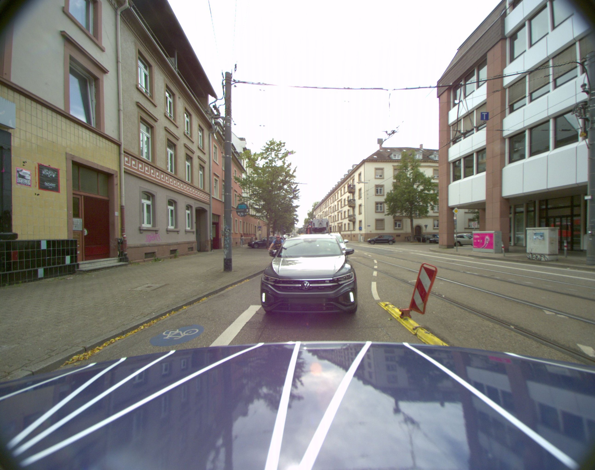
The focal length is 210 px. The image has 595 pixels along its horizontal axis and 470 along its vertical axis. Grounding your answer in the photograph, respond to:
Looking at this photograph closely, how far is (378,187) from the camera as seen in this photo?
38818 mm

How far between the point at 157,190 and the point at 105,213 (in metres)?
3.34

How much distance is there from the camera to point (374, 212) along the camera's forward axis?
127 feet

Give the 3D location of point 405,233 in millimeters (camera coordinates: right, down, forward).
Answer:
(19829, -792, 38963)

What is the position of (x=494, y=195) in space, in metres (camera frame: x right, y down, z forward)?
(13.84, -2.96, 14.75)

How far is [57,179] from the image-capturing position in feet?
21.0

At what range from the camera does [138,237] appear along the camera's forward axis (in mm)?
9813

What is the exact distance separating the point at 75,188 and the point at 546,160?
22.3 meters

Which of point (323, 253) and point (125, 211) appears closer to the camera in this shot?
point (323, 253)

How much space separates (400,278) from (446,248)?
51.2ft

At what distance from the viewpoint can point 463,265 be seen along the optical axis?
10.7 m

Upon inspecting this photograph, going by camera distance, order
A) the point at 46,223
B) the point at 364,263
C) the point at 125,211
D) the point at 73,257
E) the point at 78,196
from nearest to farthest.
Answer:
the point at 46,223
the point at 73,257
the point at 78,196
the point at 125,211
the point at 364,263

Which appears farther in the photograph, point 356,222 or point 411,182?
point 356,222

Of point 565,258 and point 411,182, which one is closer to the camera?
point 565,258

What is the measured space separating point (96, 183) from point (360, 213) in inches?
1576

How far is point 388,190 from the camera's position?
3872 cm

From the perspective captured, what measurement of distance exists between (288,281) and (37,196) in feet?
25.5

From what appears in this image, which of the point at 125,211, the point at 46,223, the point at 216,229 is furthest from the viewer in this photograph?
the point at 216,229

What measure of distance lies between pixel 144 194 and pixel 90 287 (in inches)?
227

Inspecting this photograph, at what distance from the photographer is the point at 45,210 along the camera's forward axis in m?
6.08

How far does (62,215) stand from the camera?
655 centimetres

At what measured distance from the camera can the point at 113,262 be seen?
326 inches

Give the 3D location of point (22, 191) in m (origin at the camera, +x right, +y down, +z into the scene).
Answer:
(-7.35, -1.23, 5.56)
